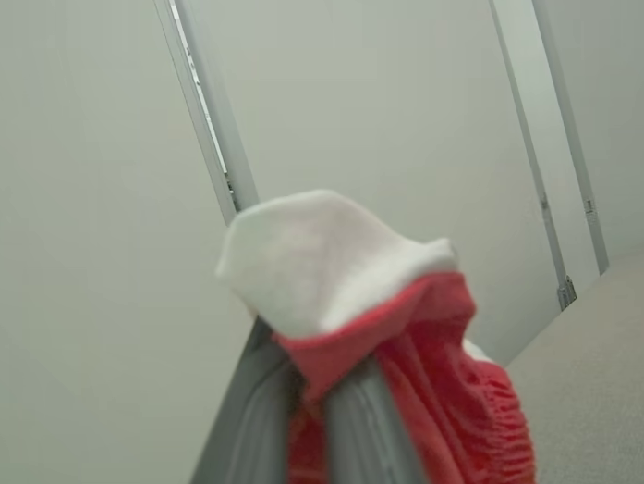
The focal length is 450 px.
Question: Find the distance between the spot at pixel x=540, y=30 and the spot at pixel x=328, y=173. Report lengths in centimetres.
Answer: 85.9 cm.

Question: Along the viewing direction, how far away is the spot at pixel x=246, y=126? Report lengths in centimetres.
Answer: 75.5 cm.

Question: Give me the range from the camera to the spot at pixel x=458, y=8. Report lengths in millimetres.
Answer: 1222 mm.

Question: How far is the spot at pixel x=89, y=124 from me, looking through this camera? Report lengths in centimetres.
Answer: 59.9 cm.

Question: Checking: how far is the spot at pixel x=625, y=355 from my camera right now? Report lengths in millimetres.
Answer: 606 mm.

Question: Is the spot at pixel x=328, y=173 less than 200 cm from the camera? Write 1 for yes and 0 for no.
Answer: 1

